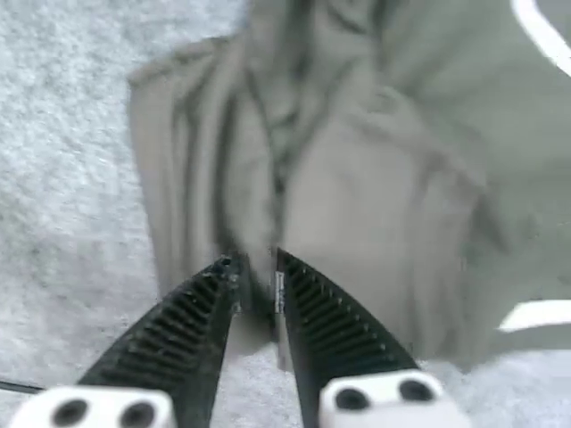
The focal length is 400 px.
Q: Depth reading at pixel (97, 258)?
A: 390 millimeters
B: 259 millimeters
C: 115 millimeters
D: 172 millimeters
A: D
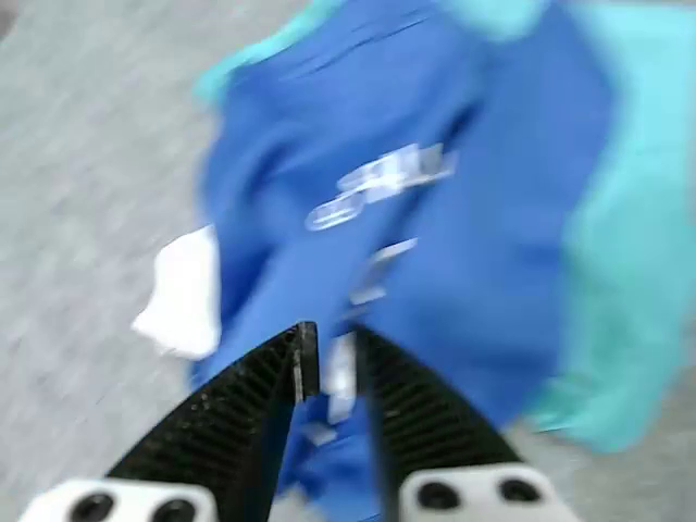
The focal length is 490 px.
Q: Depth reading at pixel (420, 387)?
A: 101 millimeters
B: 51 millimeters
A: A
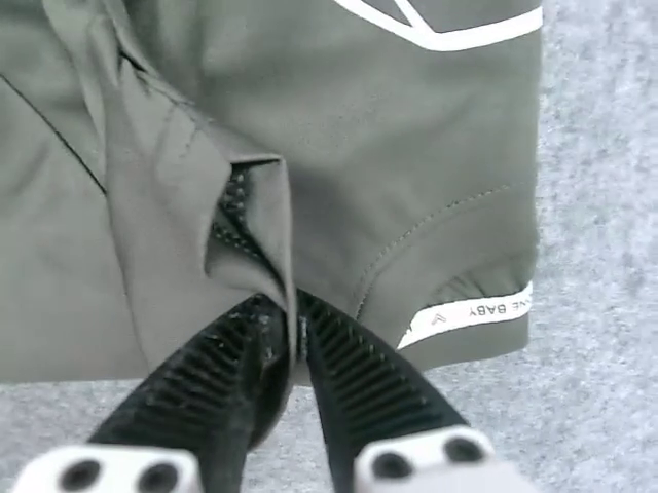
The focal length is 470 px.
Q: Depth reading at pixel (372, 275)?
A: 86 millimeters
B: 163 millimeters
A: B
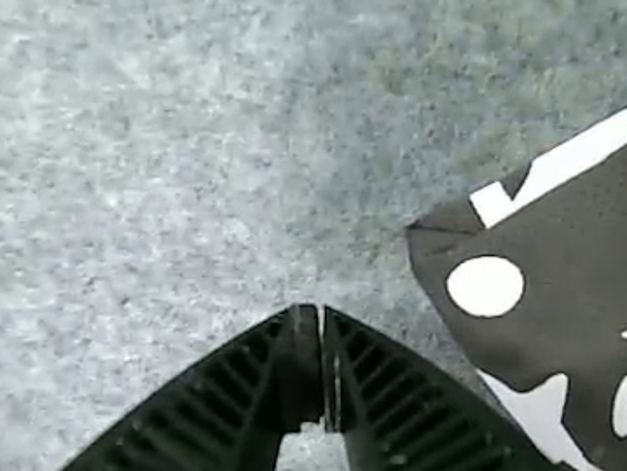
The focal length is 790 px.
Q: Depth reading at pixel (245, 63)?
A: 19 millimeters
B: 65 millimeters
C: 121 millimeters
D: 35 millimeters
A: C
